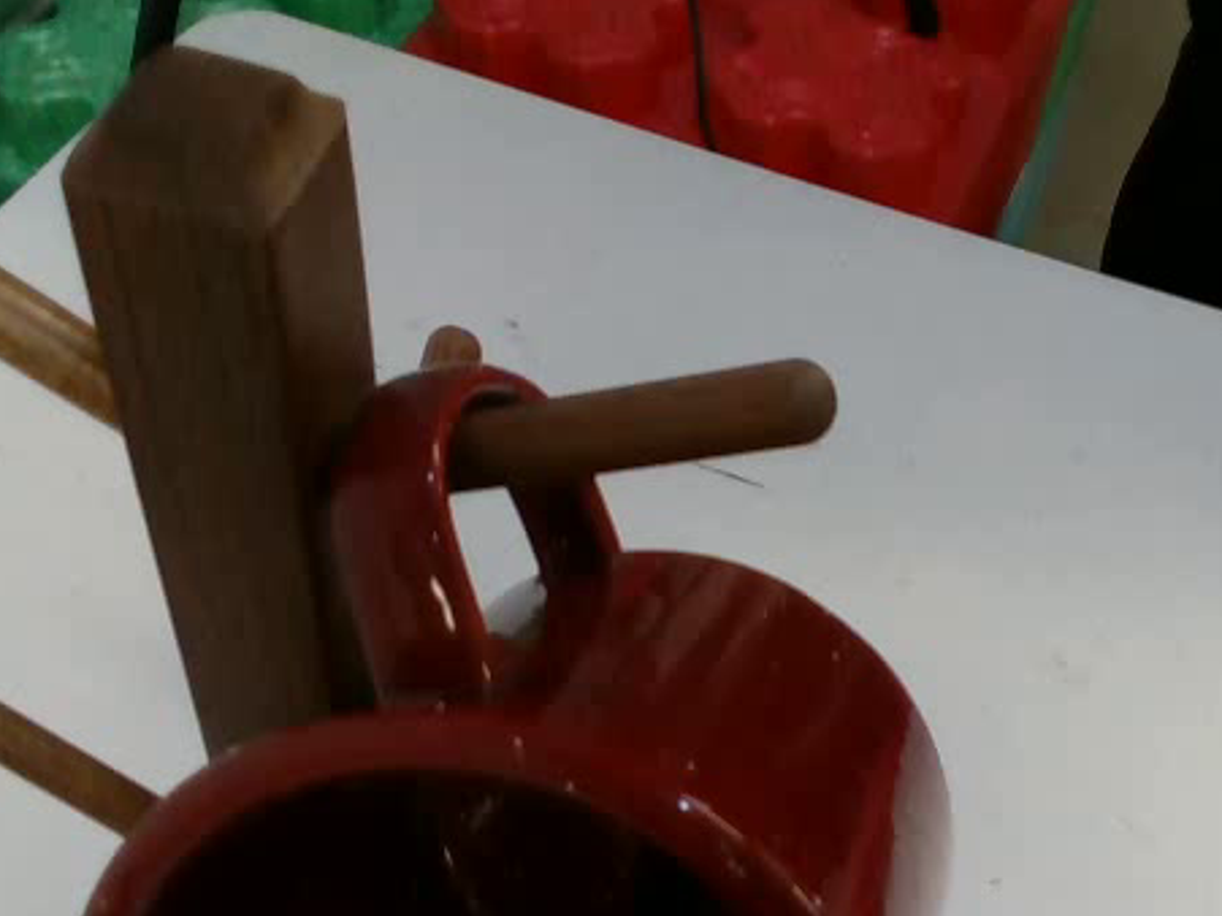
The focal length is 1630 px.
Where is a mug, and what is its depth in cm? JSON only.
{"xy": [659, 771], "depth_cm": 17.1}
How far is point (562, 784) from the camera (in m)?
0.168
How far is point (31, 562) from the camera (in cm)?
52.3
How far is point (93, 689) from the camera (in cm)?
49.6
